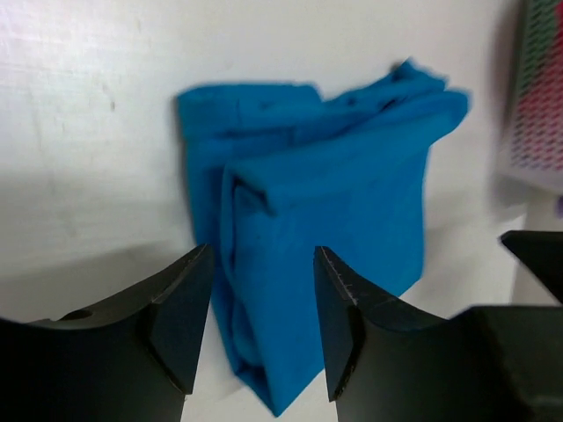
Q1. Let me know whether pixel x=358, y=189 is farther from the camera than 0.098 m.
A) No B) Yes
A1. B) Yes

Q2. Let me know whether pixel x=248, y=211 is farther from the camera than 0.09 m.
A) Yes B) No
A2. A) Yes

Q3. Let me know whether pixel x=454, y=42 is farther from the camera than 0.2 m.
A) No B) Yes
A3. B) Yes

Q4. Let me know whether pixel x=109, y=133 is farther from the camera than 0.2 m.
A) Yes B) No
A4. B) No

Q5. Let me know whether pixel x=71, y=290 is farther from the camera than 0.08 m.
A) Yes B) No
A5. A) Yes

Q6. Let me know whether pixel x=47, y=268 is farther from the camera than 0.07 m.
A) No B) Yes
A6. B) Yes

